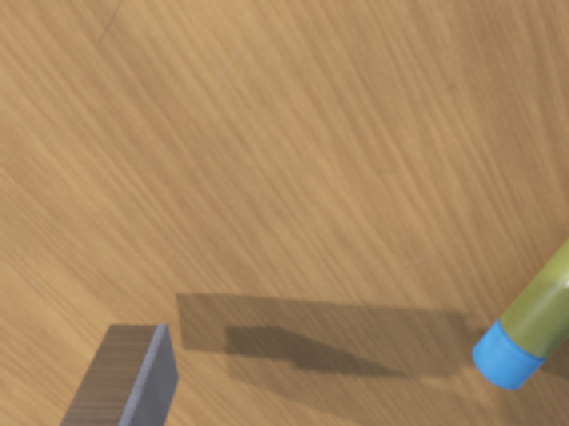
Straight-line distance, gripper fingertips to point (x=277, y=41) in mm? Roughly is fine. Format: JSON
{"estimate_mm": 73}
